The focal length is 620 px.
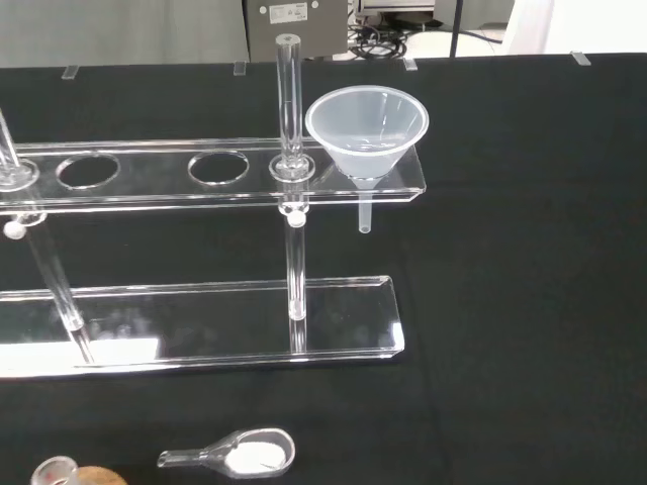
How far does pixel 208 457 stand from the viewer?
18.71 inches

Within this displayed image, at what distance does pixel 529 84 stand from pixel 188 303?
25.20 inches

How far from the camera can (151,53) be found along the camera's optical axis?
1.507 metres

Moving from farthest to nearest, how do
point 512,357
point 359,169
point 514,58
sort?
point 514,58
point 512,357
point 359,169

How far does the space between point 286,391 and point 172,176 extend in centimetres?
21.1

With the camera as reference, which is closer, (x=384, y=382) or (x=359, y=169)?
(x=359, y=169)

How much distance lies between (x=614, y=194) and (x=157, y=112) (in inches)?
23.92

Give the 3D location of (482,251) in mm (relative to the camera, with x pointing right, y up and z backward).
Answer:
(171, -8, -676)

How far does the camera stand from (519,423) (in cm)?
52.3

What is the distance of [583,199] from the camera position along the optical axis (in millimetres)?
747

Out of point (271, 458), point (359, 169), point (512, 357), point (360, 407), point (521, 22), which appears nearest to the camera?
point (359, 169)

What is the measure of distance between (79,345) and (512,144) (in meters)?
0.586

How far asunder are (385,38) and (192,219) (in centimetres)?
182.4

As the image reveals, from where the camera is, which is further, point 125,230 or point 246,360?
point 125,230

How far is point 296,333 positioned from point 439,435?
0.517 feet

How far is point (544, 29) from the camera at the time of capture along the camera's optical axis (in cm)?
176.0

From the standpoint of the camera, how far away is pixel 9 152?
44.8 cm

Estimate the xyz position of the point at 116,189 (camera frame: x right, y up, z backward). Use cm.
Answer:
(-15.1, 3.9, -44.7)

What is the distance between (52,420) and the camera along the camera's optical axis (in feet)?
1.685

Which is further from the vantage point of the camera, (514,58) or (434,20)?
(434,20)

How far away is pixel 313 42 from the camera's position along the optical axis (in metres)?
1.869

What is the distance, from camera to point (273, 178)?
1.509 ft

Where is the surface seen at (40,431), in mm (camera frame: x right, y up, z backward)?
(-232, -153, -506)
